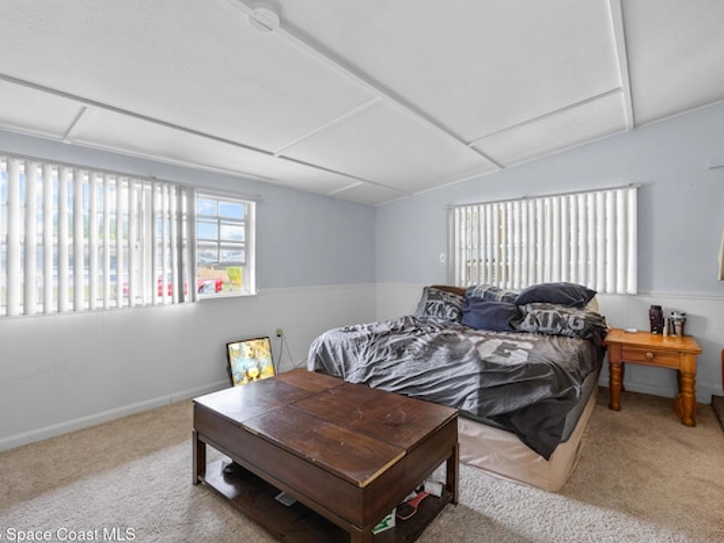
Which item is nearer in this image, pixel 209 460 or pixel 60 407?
pixel 209 460

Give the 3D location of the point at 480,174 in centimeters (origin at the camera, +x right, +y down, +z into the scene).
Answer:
(145, -117, 407)

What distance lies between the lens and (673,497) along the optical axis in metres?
1.69

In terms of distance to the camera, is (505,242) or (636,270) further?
(505,242)

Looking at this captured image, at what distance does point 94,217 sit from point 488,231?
378 cm

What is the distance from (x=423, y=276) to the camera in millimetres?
4660

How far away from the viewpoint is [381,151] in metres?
3.20

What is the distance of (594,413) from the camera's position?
8.88ft

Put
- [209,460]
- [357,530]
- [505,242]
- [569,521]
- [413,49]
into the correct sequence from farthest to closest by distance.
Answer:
[505,242] → [209,460] → [413,49] → [569,521] → [357,530]

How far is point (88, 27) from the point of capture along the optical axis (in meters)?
1.59

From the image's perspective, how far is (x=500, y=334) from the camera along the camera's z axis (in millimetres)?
2864

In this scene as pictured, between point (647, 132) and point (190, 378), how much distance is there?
15.9ft

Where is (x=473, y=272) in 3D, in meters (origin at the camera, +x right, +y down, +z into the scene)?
(1.39, 0.01, 4.16)

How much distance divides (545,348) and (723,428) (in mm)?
1390

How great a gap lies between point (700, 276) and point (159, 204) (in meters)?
4.76

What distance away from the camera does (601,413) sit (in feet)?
8.89

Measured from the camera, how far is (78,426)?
9.12ft

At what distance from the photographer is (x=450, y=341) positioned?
262 centimetres

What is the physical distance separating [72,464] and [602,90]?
4362 millimetres

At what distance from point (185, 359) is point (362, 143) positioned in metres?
2.55

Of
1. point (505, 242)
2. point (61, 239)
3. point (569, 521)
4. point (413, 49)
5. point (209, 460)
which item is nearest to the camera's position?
point (569, 521)

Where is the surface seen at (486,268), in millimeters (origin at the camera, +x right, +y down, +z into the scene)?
(1511, -40, 4020)

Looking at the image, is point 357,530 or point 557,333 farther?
point 557,333
